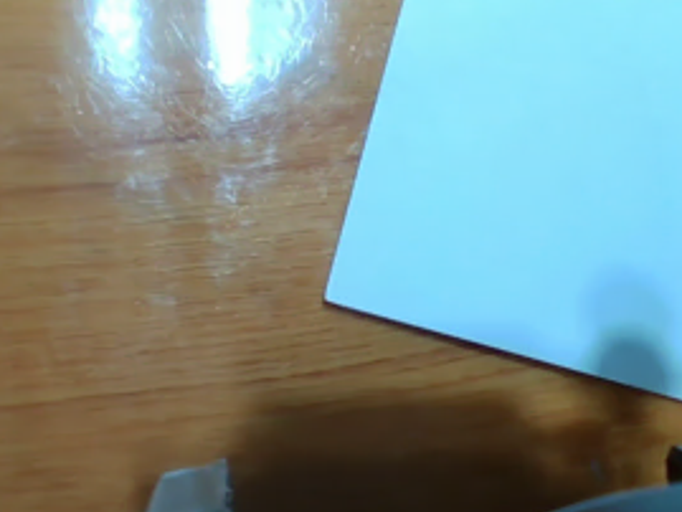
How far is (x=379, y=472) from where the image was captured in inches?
17.04

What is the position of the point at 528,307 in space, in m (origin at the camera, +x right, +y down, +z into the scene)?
(0.069, 0.019, 0.433)

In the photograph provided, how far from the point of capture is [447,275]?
42.9 centimetres

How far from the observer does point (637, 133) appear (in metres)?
0.432

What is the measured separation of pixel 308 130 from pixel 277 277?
0.056 meters

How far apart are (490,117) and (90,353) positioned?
0.564 feet

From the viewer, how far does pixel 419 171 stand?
0.426m

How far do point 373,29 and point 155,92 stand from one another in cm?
8.4

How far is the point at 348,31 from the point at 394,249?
0.270ft

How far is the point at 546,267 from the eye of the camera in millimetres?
433

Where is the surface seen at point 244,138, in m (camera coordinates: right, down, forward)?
(-0.035, -0.044, 0.421)

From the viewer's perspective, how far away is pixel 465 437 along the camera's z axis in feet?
1.426

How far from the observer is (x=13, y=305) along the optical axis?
1.371 ft

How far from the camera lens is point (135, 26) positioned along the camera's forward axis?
41.5cm

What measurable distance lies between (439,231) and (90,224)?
0.425 ft

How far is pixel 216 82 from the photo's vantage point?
1.374ft

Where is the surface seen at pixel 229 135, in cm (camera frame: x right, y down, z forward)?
(-4.1, -4.5, 42.0)

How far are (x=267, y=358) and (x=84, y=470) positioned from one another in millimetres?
80
